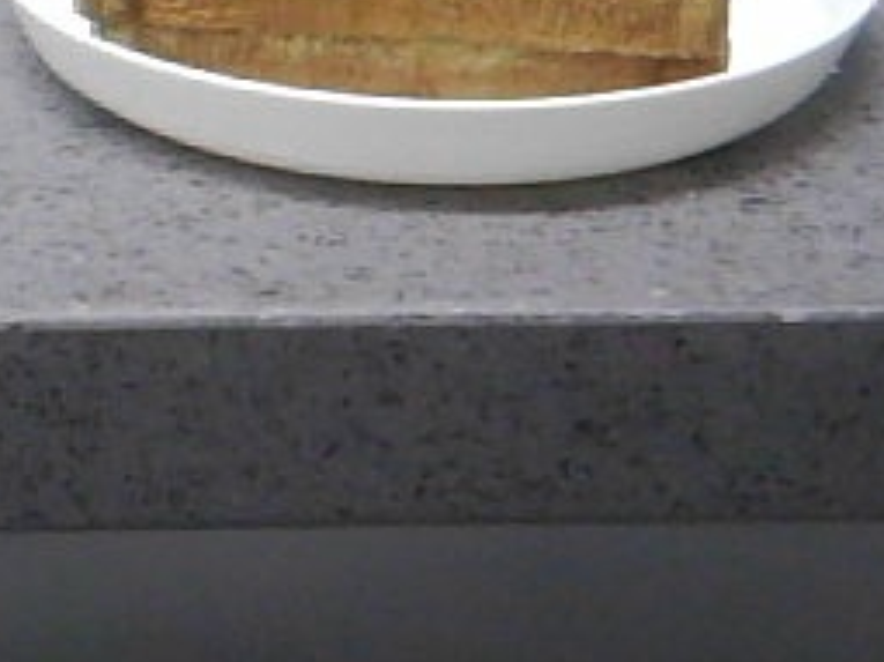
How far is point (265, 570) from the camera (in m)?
0.304
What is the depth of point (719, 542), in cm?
30.6
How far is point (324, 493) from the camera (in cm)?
27.4
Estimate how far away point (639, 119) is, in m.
0.282
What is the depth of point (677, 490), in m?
0.276
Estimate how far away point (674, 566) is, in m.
0.307
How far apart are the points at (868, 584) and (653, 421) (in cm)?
7.4
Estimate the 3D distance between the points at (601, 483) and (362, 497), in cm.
3.9
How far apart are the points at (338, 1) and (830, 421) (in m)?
0.107
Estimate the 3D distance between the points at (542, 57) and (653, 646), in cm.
11.1
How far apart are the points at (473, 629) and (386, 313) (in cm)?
8.1
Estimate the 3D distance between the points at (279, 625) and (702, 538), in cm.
7.8
